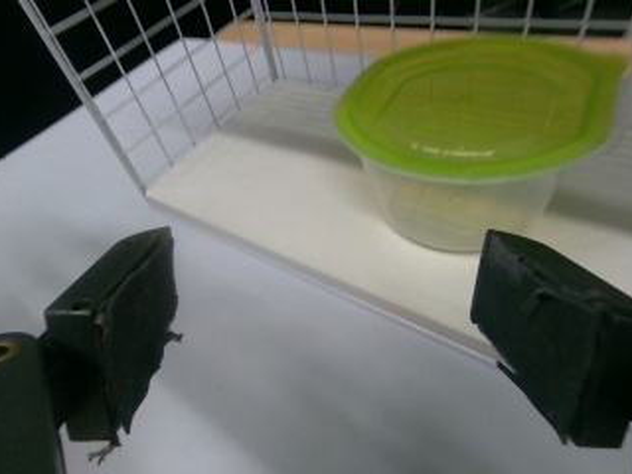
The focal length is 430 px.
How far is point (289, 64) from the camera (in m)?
0.371
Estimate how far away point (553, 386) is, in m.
0.075
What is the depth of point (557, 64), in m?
0.173
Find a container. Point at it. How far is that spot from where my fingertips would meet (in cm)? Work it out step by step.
Where the fingertips would meet: pixel (315, 269), depth: about 11.2 cm
Container: pixel (469, 113), depth: about 17.3 cm
Forward = object depth - fingertip depth = 17.3 - 11.2 = 6.1 cm
Right of the fingertips: about 6.7 cm
Down from the fingertips: about -5.9 cm
Distance = sqrt(forward^2 + right^2 + down^2) = sqrt(6.1^2 + 6.7^2 + (-5.9)^2) = 10.8 cm
